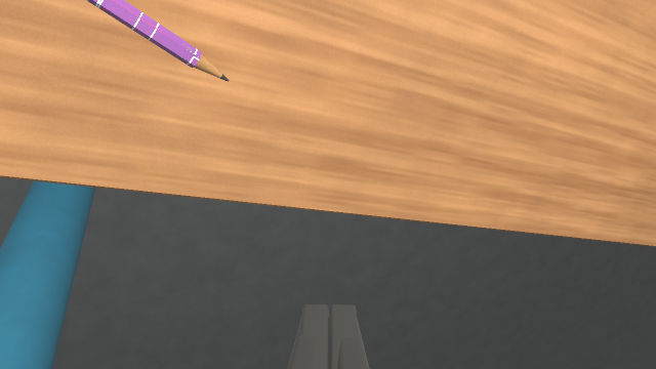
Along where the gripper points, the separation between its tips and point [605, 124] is 7.0 inches.
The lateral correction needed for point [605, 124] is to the right.
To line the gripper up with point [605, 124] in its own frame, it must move 1.0 inches up.
